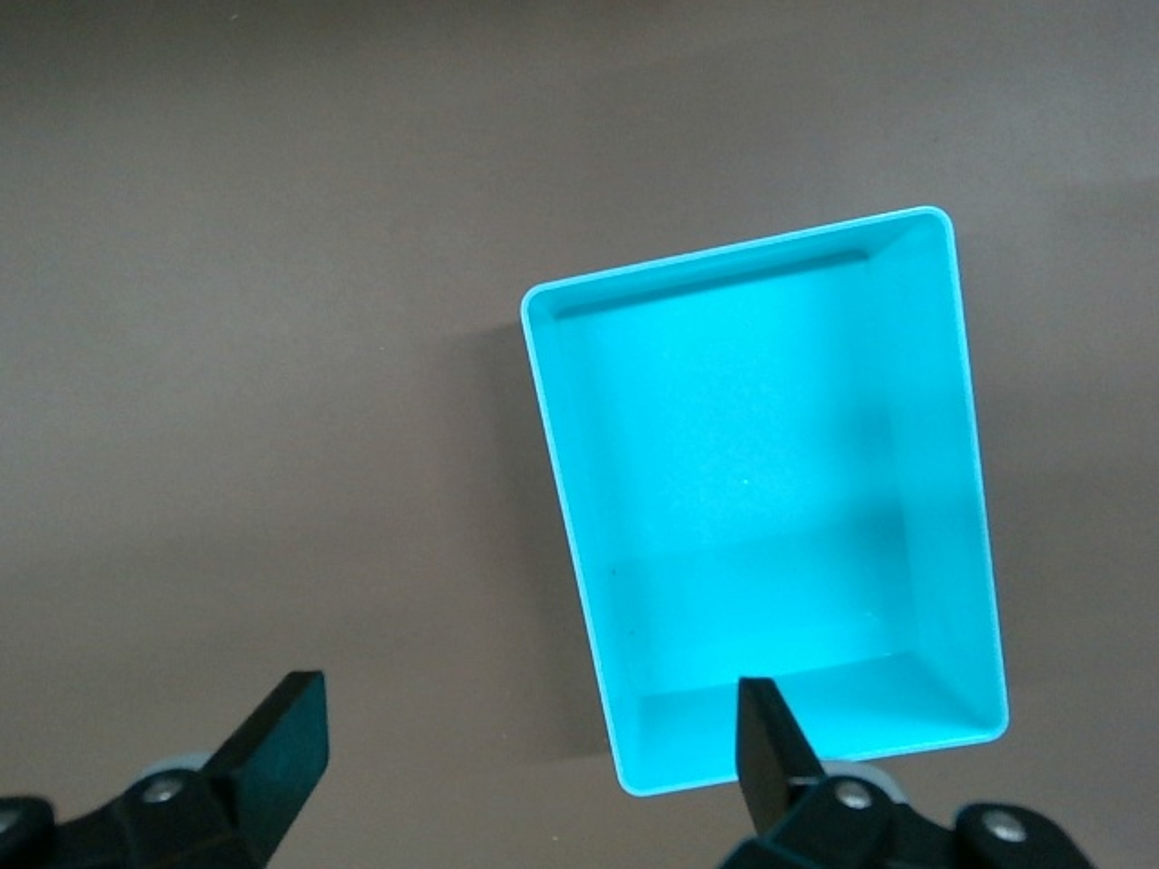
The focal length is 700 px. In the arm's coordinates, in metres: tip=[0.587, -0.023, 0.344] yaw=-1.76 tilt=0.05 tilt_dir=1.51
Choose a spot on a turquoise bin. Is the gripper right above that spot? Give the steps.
Turquoise bin: pixel (757, 402)
Spot straight below the gripper: (590, 460)
Error right in the picture ≈ 0.119 m
Error up in the picture ≈ 0.041 m
Picture right, in the arm's axes = (cos(yaw), sin(yaw)) = (cos(-1.76), sin(-1.76)) = (-0.188, -0.982)
Picture up, in the arm's axes = (-sin(yaw), cos(yaw)) = (0.982, -0.188)
Move = error right * picture right + error up * picture up = 0.119 * (-0.188, -0.982) + 0.041 * (0.982, -0.188) = (0.018, -0.125) m
New position = tip + move = (0.587, -0.023) + (0.018, -0.125) = (0.605, -0.148) m
Distance to move = sqrt(0.018^2 + (-0.125)^2) = 0.126 m
Lined up (within 0.02 m)? 0.126 >= 0.02, so no
